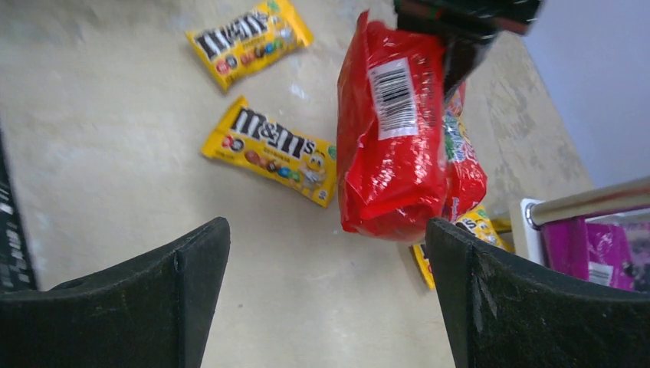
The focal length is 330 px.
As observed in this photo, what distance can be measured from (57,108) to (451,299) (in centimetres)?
32.0

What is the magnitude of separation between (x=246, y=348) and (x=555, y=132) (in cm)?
55.6

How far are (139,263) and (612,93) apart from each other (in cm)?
67.1

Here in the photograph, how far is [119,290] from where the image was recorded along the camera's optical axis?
0.237ft

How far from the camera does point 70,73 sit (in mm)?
276

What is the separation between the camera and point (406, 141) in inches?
7.20

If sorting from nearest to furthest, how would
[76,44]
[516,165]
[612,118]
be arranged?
[76,44] < [516,165] < [612,118]

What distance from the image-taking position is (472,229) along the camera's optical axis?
36.7cm

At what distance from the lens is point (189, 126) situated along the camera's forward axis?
304mm

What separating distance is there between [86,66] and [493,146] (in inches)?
18.75

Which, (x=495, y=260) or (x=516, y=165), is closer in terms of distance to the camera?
(x=495, y=260)

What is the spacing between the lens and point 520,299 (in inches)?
2.98

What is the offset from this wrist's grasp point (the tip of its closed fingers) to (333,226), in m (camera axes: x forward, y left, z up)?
(0.184, -0.004, -0.022)

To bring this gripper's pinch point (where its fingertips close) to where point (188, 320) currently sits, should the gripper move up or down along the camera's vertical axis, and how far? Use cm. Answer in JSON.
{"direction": "down", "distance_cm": 2.7}

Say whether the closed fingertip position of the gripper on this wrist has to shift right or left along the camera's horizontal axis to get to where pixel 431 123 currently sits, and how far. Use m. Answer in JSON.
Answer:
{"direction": "right", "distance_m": 0.058}

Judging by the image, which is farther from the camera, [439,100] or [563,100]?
[563,100]

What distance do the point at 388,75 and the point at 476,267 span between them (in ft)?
0.43

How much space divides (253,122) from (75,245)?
16.8 cm

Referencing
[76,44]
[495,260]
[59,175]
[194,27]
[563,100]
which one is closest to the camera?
[495,260]

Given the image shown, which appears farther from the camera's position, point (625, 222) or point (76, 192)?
point (625, 222)

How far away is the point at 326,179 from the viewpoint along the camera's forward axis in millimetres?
321

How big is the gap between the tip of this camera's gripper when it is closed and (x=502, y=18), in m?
0.14

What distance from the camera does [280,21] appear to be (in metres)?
0.35

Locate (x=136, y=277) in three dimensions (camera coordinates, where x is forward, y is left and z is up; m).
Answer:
(0.081, 0.048, -0.022)

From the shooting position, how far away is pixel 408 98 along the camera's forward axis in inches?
7.43

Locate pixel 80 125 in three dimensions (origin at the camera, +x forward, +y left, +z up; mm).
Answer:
(268, 204, 52)

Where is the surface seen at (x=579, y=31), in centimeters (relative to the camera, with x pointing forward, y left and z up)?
(53.1, -40.0, 25.5)
